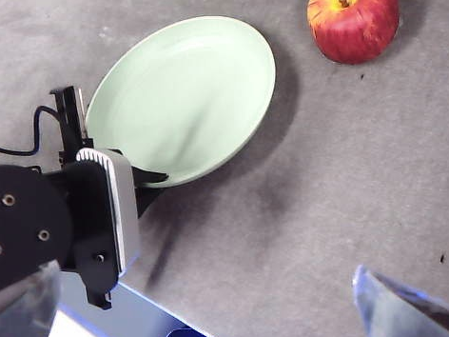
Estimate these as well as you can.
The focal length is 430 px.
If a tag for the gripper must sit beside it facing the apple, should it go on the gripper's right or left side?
right
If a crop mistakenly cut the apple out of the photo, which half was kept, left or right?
left
